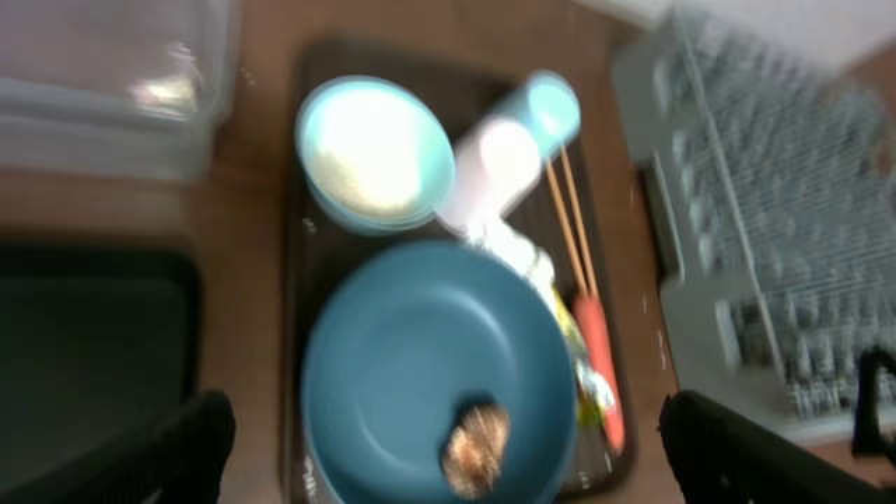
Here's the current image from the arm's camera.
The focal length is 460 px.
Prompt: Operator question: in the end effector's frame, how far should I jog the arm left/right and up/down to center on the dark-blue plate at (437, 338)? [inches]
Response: Left by 0.4 in; down by 5.8 in

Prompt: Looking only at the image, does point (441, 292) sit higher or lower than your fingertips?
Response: Higher

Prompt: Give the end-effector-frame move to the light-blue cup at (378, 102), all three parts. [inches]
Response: Left by 2.3 in; up by 0.7 in; forward by 12.5 in

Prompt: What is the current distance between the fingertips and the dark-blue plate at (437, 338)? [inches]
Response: 10.6 in

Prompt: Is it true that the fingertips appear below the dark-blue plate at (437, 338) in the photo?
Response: Yes

